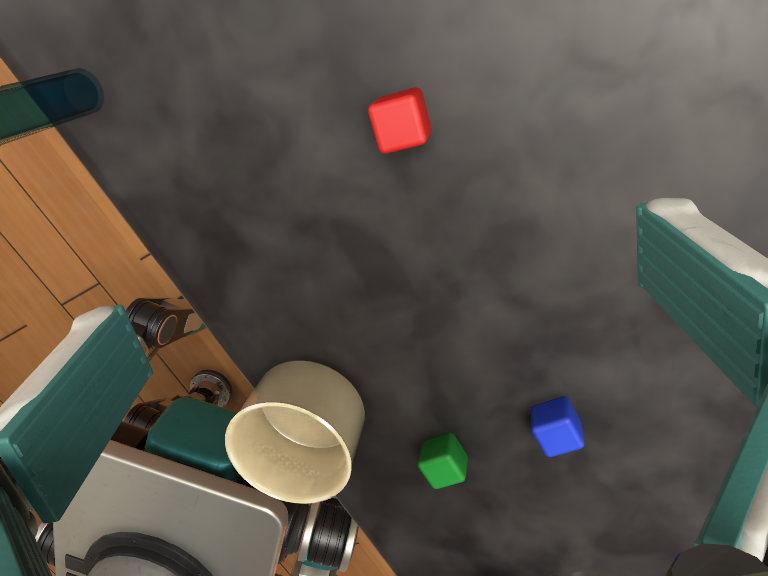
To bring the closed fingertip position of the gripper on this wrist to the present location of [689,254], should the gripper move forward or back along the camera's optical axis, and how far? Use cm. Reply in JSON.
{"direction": "back", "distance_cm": 3.8}

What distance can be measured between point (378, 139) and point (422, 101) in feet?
0.084

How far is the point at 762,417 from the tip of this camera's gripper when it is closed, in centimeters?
10.4

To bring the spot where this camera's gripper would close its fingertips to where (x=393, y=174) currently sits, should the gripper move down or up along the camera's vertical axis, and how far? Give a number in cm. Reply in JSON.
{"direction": "up", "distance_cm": 5.6}

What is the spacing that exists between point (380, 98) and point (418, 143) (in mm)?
28

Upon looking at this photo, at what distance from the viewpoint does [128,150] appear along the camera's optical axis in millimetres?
312

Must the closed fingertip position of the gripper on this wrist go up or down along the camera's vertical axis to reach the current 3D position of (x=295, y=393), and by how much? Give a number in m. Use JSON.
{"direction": "down", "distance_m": 0.055}

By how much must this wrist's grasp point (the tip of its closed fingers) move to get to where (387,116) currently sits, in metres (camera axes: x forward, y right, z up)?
(0.083, 0.003, 0.074)

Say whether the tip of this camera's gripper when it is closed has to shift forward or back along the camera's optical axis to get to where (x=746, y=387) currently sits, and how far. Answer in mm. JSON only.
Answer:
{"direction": "back", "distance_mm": 52}

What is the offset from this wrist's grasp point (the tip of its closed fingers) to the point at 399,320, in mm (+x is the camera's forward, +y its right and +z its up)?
(155, 10, -16)

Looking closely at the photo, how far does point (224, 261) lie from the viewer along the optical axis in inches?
13.07

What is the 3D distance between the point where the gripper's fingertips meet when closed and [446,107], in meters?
0.131

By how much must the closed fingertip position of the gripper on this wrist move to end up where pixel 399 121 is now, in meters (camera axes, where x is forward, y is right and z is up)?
(0.083, 0.008, 0.072)

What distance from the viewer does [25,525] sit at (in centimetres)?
12.2

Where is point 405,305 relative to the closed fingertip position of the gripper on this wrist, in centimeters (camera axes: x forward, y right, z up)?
(15.0, 1.3, -0.8)

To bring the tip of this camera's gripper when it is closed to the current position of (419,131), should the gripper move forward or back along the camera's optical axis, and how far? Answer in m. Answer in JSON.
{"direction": "forward", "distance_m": 0.083}

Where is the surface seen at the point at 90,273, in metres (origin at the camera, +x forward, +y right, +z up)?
(1.302, -0.634, 0.031)

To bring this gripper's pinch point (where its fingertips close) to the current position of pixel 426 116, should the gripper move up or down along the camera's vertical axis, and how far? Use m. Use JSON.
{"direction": "up", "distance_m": 0.077}

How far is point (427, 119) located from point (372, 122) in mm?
26

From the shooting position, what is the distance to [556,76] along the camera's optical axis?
25.6 centimetres
